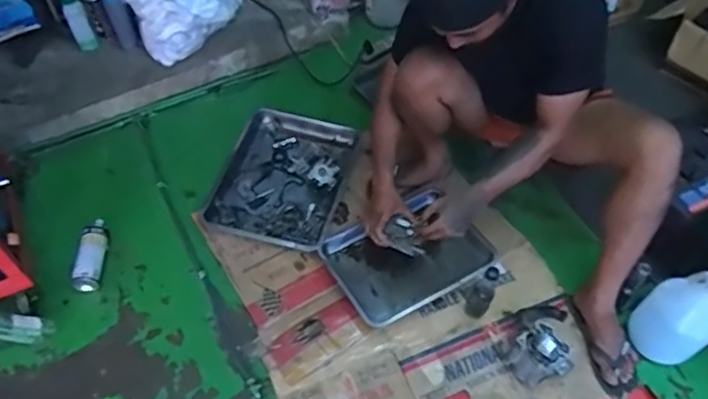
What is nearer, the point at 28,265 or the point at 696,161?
the point at 28,265

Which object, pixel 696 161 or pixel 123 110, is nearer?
pixel 696 161

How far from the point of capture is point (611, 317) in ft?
4.58

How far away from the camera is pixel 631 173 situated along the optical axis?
4.169 feet

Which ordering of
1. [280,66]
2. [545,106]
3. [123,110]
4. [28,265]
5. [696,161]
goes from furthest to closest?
[280,66] > [123,110] > [696,161] > [28,265] > [545,106]

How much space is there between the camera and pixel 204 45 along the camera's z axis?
1853 mm

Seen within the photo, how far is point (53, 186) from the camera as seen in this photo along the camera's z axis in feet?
5.25

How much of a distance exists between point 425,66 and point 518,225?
0.61 m

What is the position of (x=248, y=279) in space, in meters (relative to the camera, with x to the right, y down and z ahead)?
(-0.270, 0.204, 1.518)

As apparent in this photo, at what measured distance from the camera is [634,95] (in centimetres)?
209.4

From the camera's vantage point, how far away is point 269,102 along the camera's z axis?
1.86 m

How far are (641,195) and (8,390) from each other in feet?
4.69

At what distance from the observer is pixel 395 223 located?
4.863ft

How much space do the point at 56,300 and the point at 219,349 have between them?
0.41 m

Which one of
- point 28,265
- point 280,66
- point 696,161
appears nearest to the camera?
point 28,265

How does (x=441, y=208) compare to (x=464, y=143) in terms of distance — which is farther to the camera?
(x=464, y=143)

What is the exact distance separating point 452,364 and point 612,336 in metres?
0.38

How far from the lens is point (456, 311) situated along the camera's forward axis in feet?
4.85

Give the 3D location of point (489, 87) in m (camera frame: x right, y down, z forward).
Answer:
(0.318, -0.263, 1.400)

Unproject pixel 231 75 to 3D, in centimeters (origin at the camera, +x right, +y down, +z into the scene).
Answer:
(-40.1, -40.6, 195.3)

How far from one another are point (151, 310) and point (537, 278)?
98.0 cm

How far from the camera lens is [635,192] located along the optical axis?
1.27 meters

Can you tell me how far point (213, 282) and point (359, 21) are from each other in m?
1.12
